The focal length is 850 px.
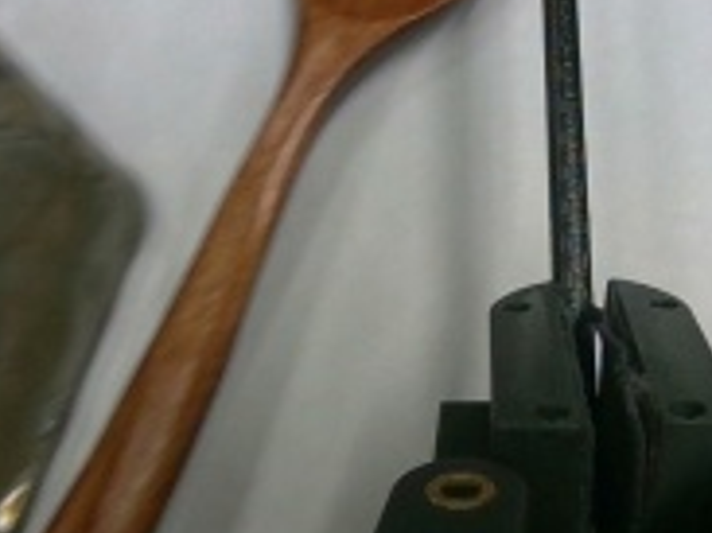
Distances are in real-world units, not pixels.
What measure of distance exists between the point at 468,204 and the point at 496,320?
66 mm

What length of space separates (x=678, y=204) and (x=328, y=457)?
78mm

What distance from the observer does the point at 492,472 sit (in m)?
0.073

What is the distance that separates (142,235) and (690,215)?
10.0 centimetres

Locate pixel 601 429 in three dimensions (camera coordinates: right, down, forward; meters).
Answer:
(0.026, 0.017, 0.086)

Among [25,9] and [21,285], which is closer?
[21,285]

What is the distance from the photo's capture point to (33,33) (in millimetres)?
181

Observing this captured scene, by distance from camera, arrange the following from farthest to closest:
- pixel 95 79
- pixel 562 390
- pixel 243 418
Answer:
1. pixel 95 79
2. pixel 243 418
3. pixel 562 390

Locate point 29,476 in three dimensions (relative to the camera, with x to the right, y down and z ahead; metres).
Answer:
(-0.053, 0.035, 0.147)

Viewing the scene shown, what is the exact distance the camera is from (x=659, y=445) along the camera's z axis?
0.073m

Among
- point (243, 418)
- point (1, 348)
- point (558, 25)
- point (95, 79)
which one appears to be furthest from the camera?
point (95, 79)

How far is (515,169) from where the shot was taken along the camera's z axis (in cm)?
15.6

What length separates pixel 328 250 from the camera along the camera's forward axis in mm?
158

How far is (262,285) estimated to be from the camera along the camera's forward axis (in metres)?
0.158

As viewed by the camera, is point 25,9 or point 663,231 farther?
point 25,9

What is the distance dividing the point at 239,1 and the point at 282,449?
0.088 metres

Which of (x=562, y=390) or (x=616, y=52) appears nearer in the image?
(x=562, y=390)

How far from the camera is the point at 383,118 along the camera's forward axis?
16.3 cm

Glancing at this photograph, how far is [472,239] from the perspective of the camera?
0.154m

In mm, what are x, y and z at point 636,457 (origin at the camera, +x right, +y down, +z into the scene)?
(26, 18, 75)

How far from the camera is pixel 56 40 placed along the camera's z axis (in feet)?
0.590

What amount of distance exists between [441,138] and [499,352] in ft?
0.266

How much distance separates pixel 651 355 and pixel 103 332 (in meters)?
0.105
